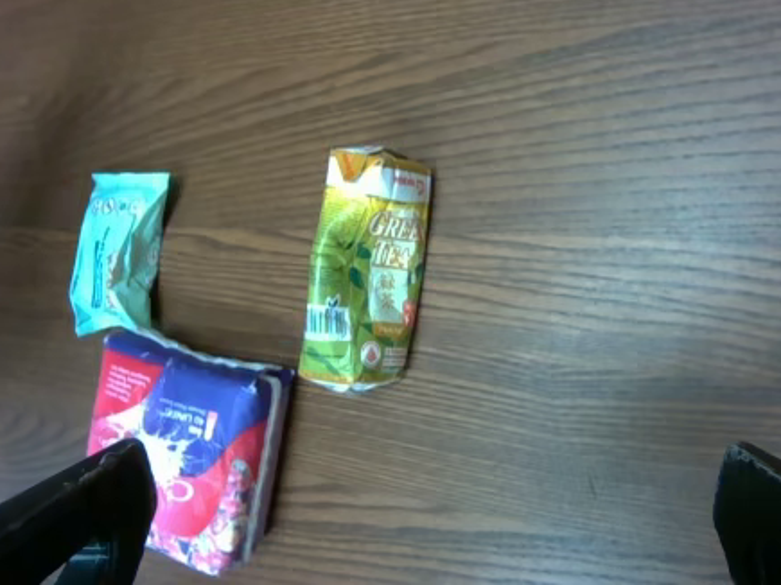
the teal packet at [119, 244] sideways distance from gripper: Left: 230 mm.
tool tip to the teal packet at [119, 244] along axis: 316 mm.
